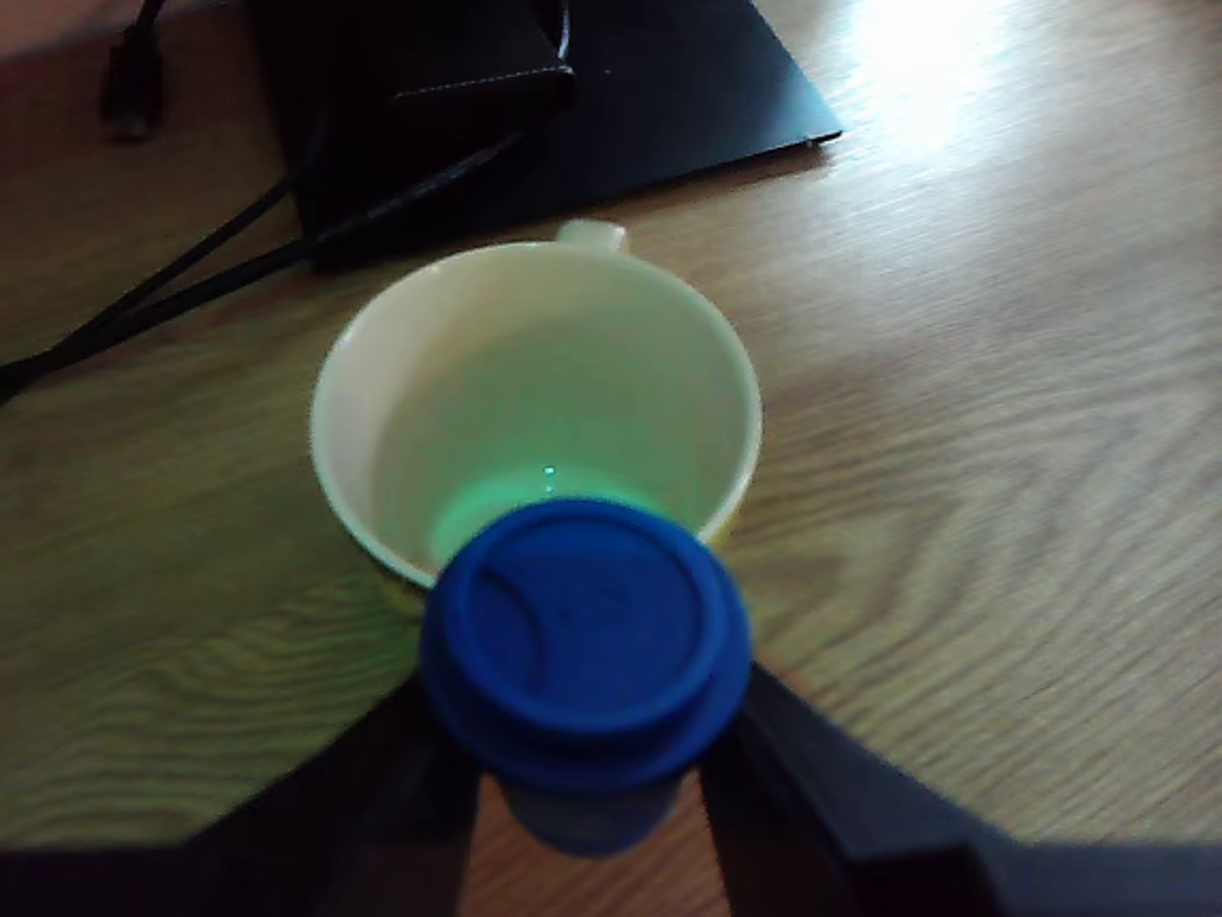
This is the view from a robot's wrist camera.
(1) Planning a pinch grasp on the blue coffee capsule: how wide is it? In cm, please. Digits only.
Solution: 3
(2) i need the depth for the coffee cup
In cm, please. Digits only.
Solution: 22
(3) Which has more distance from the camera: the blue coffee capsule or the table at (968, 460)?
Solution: table
